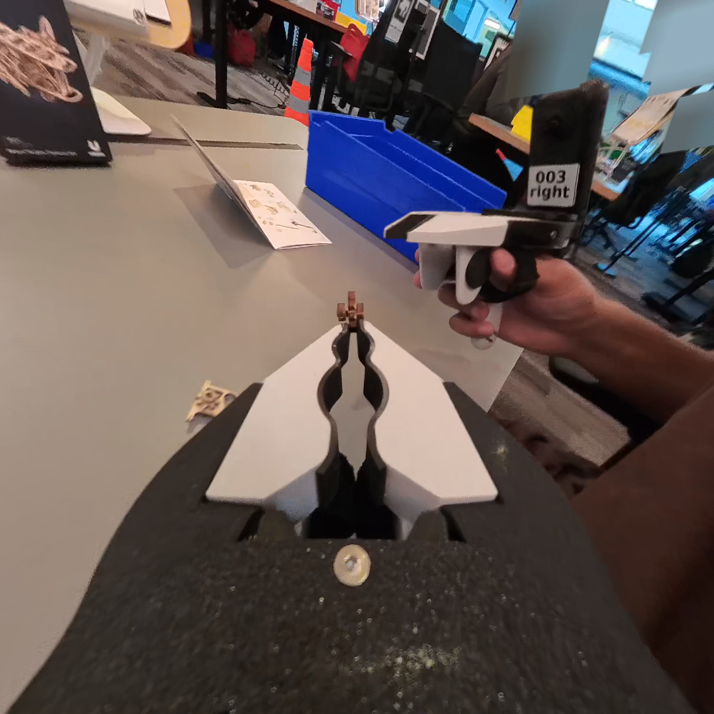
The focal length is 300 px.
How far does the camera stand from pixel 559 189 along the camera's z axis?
23.9cm

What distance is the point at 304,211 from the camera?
451 millimetres

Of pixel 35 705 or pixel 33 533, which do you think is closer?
pixel 35 705

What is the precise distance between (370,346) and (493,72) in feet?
7.548

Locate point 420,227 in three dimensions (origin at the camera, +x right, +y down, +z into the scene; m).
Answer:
(0.037, -0.077, 0.177)

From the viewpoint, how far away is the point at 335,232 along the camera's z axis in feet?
1.445

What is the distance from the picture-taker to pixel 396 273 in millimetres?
422

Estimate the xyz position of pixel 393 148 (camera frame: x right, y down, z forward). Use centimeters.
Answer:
(7.0, -40.3, 57.8)

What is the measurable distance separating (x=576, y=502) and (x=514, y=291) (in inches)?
7.98

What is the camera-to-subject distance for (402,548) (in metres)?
0.052

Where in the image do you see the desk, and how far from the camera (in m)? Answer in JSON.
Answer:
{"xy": [116, 289], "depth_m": 0.251}

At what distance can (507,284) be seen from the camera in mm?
220

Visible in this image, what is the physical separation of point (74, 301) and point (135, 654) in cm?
28.0

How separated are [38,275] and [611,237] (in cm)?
525.0

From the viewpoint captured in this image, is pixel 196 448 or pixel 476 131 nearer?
pixel 196 448

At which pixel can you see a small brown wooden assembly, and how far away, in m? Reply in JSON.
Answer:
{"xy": [350, 309], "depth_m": 0.140}

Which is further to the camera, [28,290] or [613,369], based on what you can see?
[613,369]

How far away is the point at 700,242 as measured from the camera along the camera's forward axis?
12.405 feet

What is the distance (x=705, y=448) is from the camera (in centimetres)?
19.8
